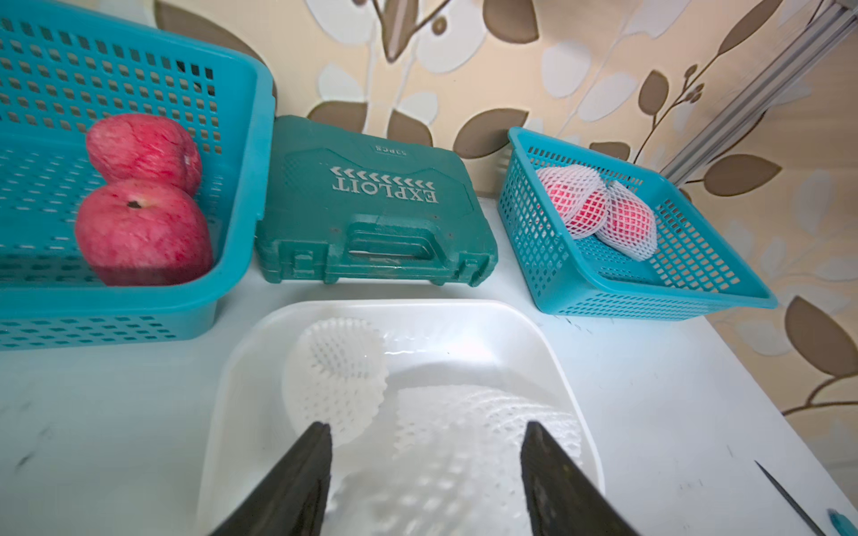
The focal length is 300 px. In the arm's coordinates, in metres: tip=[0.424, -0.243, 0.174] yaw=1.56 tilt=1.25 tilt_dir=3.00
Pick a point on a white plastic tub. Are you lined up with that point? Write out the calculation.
White plastic tub: pixel (454, 341)
Going straight down, the gripper lands at: (342, 504)
Gap right in the image ≈ 0.080 m
Gap up in the image ≈ 0.119 m
Image right, in the arm's axes = (cos(yaw), sin(yaw)) = (cos(1.56), sin(1.56)) = (0.011, 1.000)
Image up, in the arm's axes = (-sin(yaw), cos(yaw)) = (-1.000, 0.011)
Move = gap right × image right + gap up × image up = 0.080 × (0.011, 1.000) + 0.119 × (-1.000, 0.011) = (-0.118, 0.081) m
New position = tip + move = (0.424, -0.243) + (-0.118, 0.081) = (0.306, -0.162) m
Length of the move = √((-0.118)² + 0.081²) = 0.143 m
Lined up (within 0.02 m)? 0.143 ≥ 0.02, so no
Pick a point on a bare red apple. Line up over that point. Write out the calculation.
Bare red apple: pixel (138, 146)
Going straight down, the gripper lands at: (342, 504)
Gap right in the image ≈ -0.206 m
Gap up in the image ≈ 0.194 m
Image right, in the arm's axes = (cos(yaw), sin(yaw)) = (cos(1.56), sin(1.56)) = (0.011, 1.000)
Image up, in the arm's axes = (-sin(yaw), cos(yaw)) = (-1.000, 0.011)
Move = gap right × image right + gap up × image up = -0.206 × (0.011, 1.000) + 0.194 × (-1.000, 0.011) = (-0.196, -0.204) m
New position = tip + move = (0.424, -0.243) + (-0.196, -0.204) = (0.228, -0.447) m
Length of the move = √((-0.196)² + (-0.204)²) = 0.283 m
Already lined up (within 0.02 m)? 0.283 ≥ 0.02, so no
